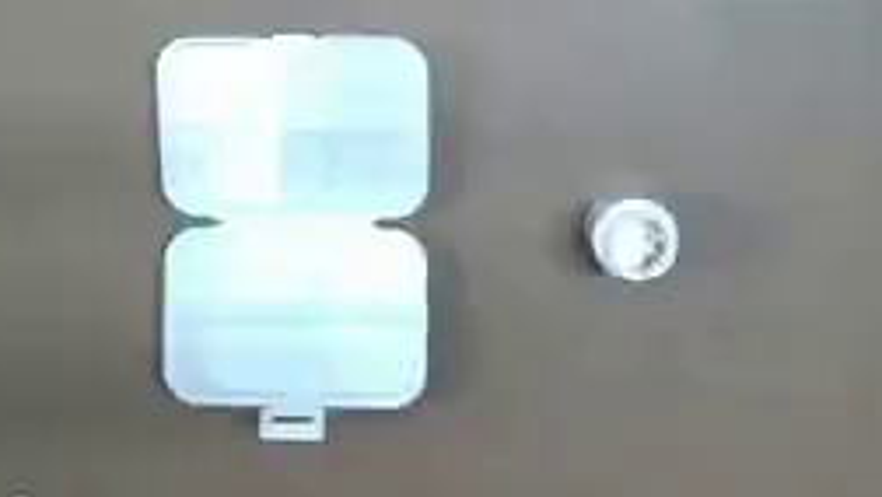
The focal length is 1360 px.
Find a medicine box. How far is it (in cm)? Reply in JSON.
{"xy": [288, 232], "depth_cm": 56.5}
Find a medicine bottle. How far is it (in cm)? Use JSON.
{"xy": [635, 239], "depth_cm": 53.6}
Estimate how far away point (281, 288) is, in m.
0.570
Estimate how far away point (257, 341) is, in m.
0.572
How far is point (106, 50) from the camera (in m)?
0.567
